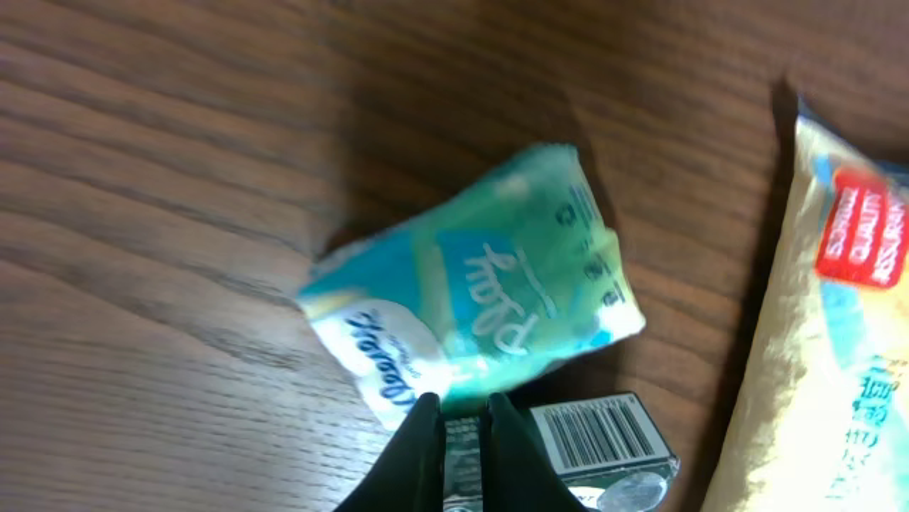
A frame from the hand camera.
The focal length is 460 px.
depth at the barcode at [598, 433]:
4.6 in.
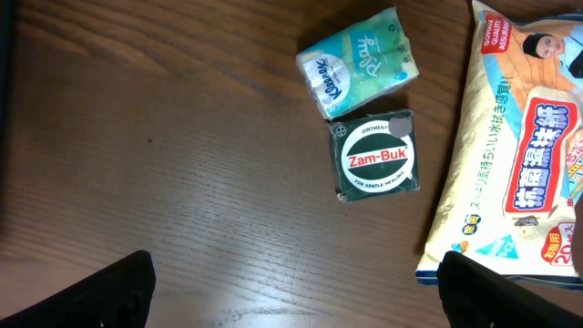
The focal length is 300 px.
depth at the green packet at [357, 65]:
8.0 in.
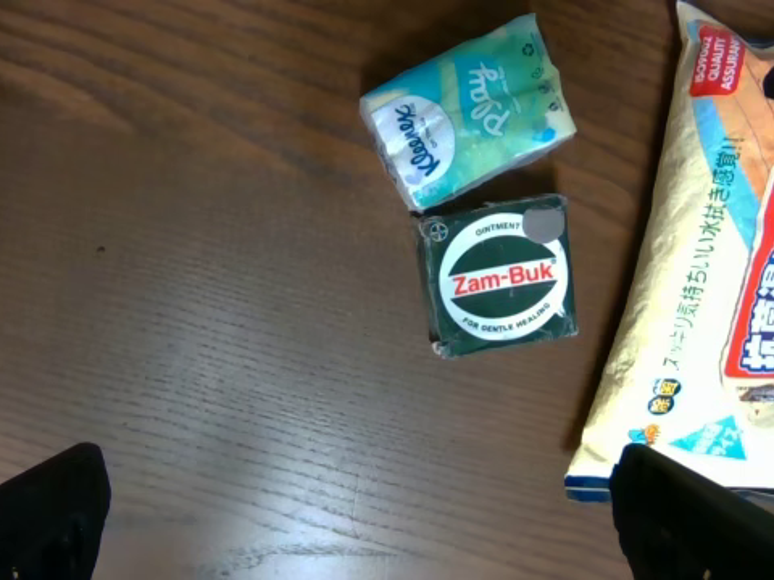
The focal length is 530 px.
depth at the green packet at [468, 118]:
8.0 in.
